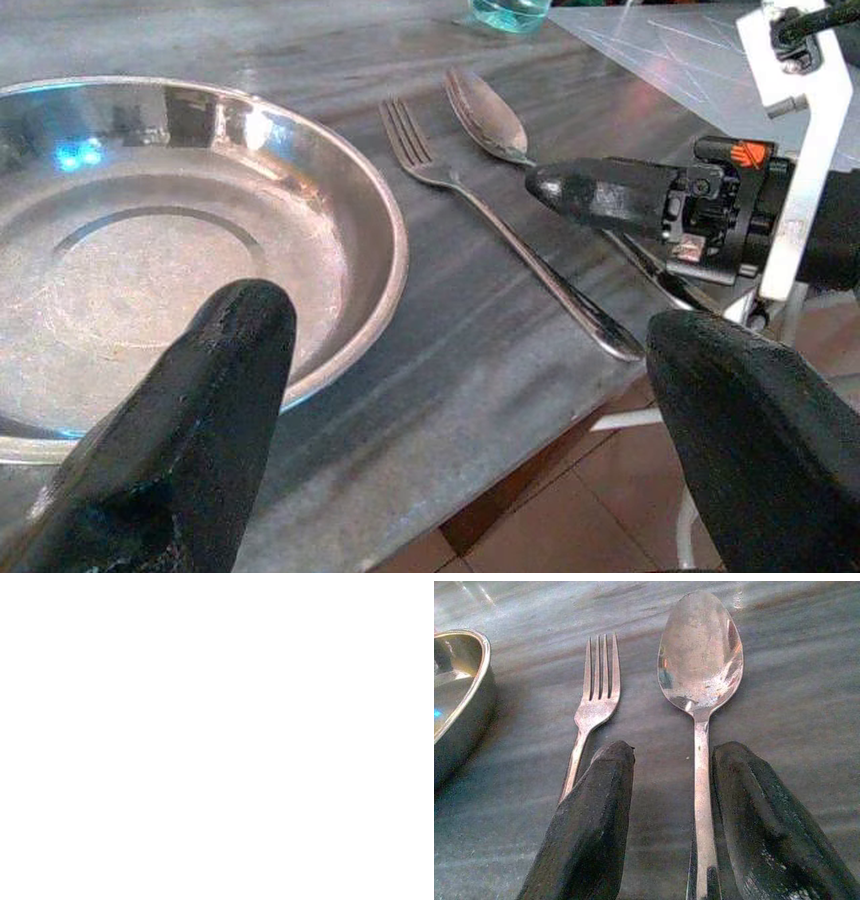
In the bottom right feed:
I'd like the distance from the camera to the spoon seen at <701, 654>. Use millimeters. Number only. 128
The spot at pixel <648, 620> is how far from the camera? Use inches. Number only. 6.6
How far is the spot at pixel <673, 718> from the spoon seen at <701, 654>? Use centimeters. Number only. 3.5
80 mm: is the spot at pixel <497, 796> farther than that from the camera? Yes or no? yes
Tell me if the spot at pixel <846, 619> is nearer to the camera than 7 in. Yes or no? yes
